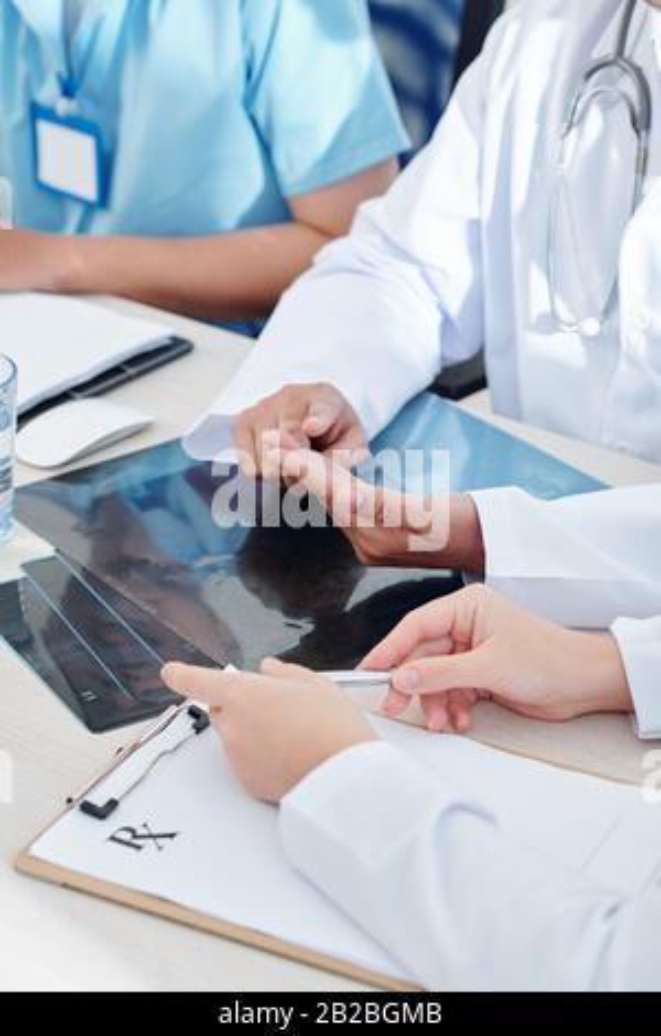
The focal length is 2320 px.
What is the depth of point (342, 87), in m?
2.171
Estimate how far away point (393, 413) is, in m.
1.831
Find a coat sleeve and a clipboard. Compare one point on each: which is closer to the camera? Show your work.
Coat sleeve: pixel (391, 281), depth: about 198.3 cm
Clipboard: pixel (164, 902), depth: about 130.7 cm
Depths: 130.7 < 198.3
Closer: clipboard
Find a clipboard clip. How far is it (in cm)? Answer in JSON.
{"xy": [150, 765], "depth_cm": 139.8}
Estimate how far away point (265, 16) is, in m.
2.125
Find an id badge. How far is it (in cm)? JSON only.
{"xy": [69, 157], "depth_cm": 227.2}
